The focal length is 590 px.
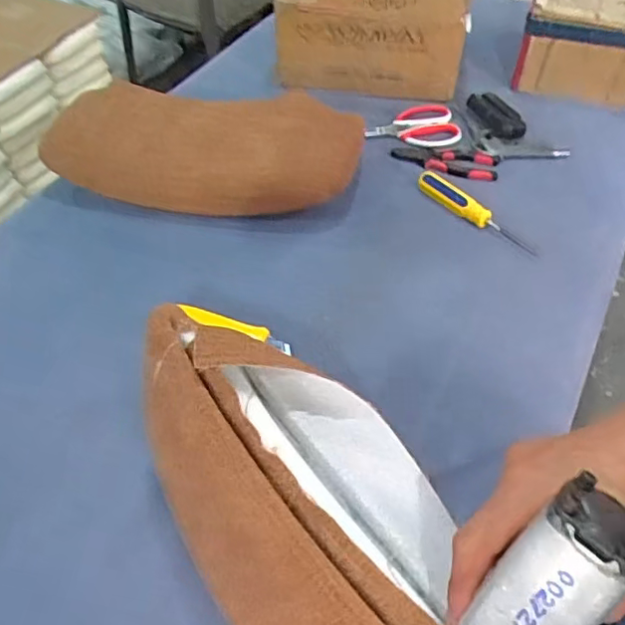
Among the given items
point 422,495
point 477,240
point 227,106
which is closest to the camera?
point 422,495

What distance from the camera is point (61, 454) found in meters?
0.59

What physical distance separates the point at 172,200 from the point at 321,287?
24.5cm

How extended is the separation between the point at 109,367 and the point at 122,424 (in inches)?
3.35

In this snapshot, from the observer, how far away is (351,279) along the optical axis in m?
0.74

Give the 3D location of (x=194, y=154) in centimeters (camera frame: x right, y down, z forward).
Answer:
(-16.1, -21.6, 80.6)

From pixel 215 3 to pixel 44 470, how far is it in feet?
6.57

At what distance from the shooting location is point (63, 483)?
0.56 metres

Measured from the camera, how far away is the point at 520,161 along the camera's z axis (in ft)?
2.86

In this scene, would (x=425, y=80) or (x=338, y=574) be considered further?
(x=425, y=80)

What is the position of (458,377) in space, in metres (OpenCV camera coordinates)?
(0.164, 0.073, 0.661)

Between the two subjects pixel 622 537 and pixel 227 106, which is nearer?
pixel 622 537

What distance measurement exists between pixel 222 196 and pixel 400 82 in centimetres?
41.6

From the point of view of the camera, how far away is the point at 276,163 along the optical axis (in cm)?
78.0

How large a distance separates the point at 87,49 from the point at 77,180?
1.06m

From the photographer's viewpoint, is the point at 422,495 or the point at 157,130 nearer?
the point at 422,495

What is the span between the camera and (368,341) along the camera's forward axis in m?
0.68

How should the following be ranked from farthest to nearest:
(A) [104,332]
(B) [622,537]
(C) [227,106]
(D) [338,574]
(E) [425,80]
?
(E) [425,80]
(C) [227,106]
(A) [104,332]
(D) [338,574]
(B) [622,537]

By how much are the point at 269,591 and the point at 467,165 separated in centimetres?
68.6

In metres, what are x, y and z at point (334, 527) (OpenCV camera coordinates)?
(0.013, 0.124, 0.339)

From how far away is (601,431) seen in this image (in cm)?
31.3

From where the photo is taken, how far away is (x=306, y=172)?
2.545ft

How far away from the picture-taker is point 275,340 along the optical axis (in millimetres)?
672
